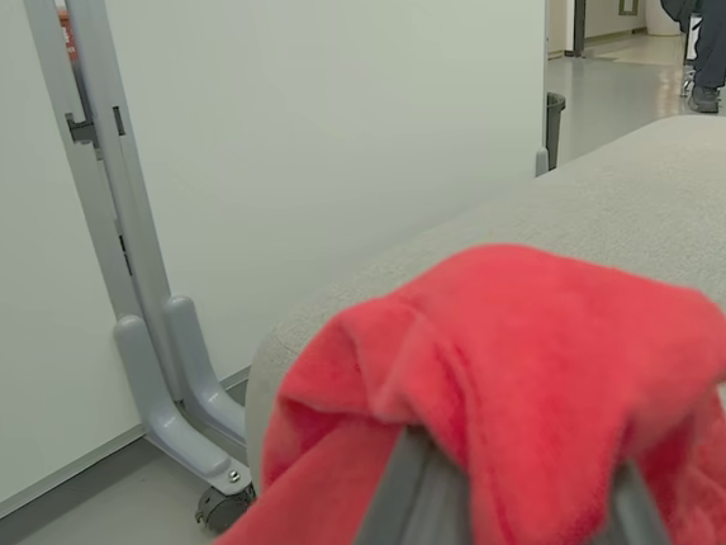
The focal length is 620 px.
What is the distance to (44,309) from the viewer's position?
80.3 cm

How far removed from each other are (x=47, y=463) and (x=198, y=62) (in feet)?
1.755

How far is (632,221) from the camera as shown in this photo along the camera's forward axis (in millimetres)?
665

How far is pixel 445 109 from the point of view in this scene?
1193mm

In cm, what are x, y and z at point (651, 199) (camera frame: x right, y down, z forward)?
(35.7, -9.0, 71.6)

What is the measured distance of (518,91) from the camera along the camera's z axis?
135.1cm

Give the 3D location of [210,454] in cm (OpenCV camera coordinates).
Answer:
(-18.9, 23.4, 86.1)

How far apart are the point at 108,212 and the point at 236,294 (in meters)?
0.223

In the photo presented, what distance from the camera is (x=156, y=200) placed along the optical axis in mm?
858

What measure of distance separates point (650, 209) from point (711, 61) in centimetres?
238.3

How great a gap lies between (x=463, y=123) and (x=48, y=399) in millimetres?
843

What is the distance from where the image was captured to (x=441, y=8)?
1.114m

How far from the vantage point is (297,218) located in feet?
3.345

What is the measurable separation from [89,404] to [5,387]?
10.4cm

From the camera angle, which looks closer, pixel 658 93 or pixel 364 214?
pixel 364 214

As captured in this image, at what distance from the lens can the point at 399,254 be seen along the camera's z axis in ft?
2.247

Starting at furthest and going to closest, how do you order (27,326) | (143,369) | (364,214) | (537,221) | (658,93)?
(658,93)
(364,214)
(143,369)
(27,326)
(537,221)

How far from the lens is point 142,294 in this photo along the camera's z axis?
0.880 metres

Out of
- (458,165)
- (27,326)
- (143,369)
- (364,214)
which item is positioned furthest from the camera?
(458,165)

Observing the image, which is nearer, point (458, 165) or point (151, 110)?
point (151, 110)

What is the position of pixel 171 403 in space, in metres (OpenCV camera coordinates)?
(-0.256, 0.181, 0.932)

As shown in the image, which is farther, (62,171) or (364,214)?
(364,214)

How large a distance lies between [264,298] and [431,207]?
0.400m
